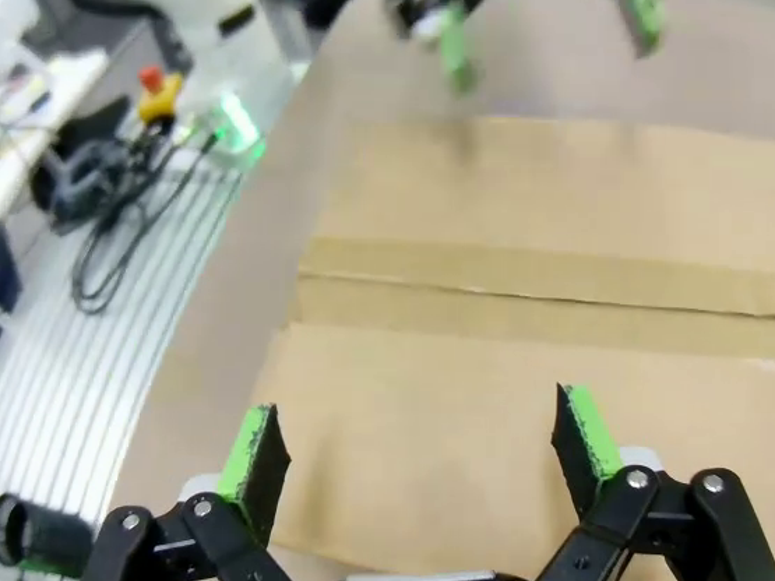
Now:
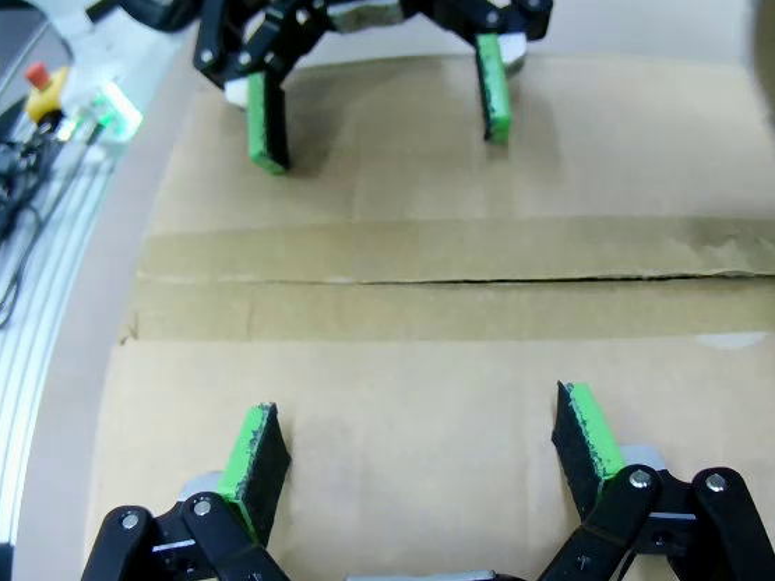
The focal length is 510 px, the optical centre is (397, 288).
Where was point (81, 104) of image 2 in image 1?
[198, 112]
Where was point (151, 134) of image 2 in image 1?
[278, 152]
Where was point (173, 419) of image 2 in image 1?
[332, 393]
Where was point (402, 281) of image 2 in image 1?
[529, 300]
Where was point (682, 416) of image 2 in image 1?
[734, 422]
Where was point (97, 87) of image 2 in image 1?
[216, 98]
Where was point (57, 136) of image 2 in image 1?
[170, 139]
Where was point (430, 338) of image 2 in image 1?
[550, 345]
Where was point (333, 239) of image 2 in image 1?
[474, 262]
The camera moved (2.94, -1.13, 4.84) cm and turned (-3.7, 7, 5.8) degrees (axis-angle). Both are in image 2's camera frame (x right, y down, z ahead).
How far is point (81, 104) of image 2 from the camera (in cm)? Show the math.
Match in image 1: (198, 112)
Lens distortion: too large to triangulate
Depth ≈ 54.9 cm
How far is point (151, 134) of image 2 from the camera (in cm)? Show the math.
Match in image 1: (278, 152)
Lens distortion: too large to triangulate
Depth ≈ 39.3 cm
